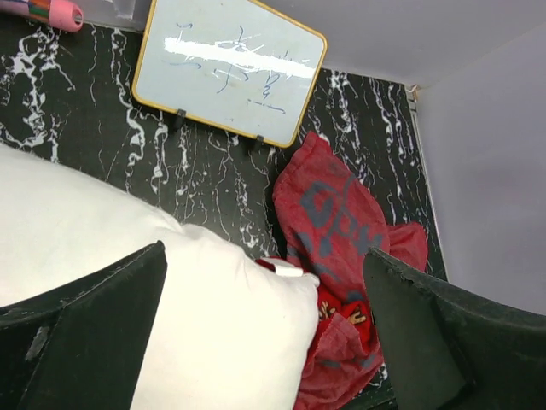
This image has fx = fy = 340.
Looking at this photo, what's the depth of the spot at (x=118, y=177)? 51.4 cm
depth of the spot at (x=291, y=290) 46.4 cm
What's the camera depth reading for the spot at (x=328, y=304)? 59.0 cm
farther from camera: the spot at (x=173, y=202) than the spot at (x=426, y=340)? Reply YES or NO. YES
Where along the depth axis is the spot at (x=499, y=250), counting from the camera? 77.0 cm
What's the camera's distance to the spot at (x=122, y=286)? 10.4 cm
